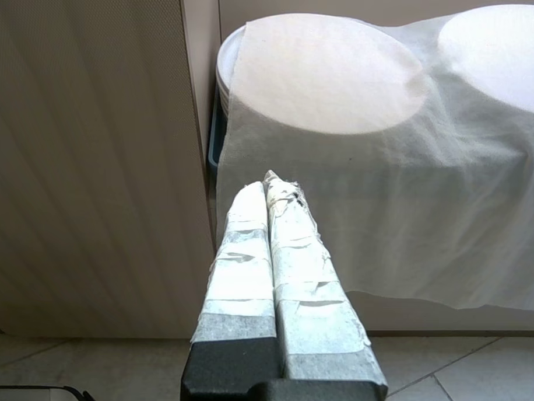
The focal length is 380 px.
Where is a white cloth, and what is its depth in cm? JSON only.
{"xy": [452, 182], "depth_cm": 37.5}
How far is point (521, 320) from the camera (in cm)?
63.5
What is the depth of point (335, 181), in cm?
37.8
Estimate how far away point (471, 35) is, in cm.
45.0
